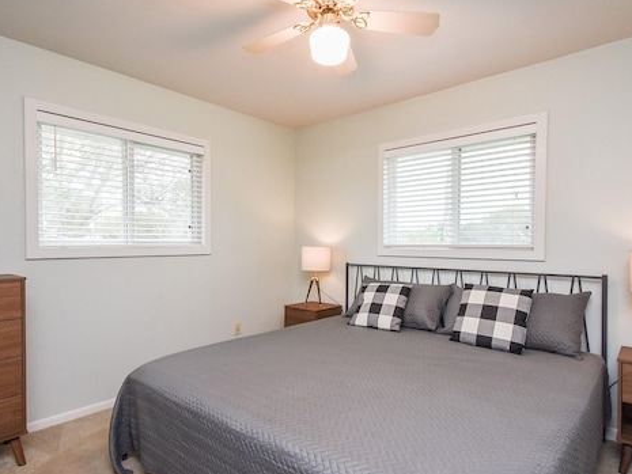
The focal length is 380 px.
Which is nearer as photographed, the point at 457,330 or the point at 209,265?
the point at 457,330

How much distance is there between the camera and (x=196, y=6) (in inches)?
83.9

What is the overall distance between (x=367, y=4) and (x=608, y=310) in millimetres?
2344

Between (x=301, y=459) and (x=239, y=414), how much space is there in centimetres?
36

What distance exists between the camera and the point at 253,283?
3926mm

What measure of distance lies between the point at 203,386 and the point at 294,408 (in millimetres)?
484

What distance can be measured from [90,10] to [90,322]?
6.57 feet

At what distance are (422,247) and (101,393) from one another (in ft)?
9.10

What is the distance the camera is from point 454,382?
1.75 meters

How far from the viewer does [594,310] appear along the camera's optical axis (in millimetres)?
2473

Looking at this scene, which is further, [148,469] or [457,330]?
[457,330]

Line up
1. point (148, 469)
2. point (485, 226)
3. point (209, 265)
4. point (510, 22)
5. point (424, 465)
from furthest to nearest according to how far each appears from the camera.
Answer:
point (209, 265), point (485, 226), point (510, 22), point (148, 469), point (424, 465)

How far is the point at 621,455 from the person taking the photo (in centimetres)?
204

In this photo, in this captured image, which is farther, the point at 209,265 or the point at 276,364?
the point at 209,265

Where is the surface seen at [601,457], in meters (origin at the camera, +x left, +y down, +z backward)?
(-1.66, 1.28, -2.17)

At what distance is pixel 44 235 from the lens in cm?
262

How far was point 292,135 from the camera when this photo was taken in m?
4.40

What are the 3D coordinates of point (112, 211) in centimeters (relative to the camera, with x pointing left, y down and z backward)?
(156, -19, -297)

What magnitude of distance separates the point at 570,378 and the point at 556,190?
135 cm

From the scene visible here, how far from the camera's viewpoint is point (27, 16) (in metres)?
2.24

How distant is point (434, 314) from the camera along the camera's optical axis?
9.13 feet

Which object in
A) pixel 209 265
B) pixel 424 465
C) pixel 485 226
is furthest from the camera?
pixel 209 265

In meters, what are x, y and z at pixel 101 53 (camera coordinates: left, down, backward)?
(1.45, -1.23, -2.66)
